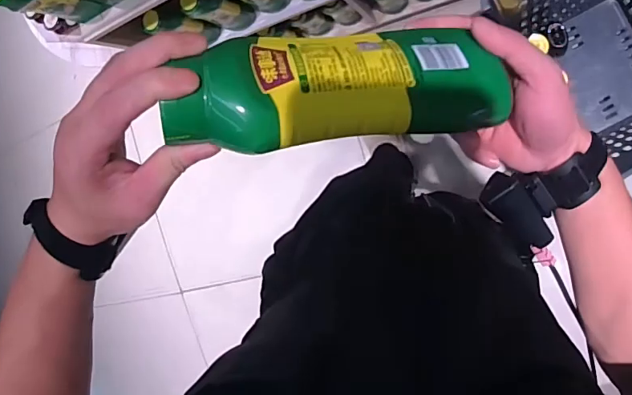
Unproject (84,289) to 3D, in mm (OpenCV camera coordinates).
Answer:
(-167, 70, 327)

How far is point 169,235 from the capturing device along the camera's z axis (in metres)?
1.71

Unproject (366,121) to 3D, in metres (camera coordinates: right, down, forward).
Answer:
(0.030, -0.044, 0.283)

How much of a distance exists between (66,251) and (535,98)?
0.34 meters

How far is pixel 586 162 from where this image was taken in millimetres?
327

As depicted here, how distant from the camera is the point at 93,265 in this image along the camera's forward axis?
0.33m

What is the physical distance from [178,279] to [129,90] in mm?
1566

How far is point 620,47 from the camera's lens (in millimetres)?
1164

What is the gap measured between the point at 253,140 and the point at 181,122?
41mm

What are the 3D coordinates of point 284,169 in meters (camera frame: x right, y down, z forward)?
(-0.095, -0.086, 1.505)

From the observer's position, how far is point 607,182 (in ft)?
1.07

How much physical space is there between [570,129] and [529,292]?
0.16 meters

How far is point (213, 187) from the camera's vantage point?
1.59 metres

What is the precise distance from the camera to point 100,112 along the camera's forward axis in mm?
239

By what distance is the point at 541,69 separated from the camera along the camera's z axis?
298mm

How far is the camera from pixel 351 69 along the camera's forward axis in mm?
282

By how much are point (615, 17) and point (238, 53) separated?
134.6cm
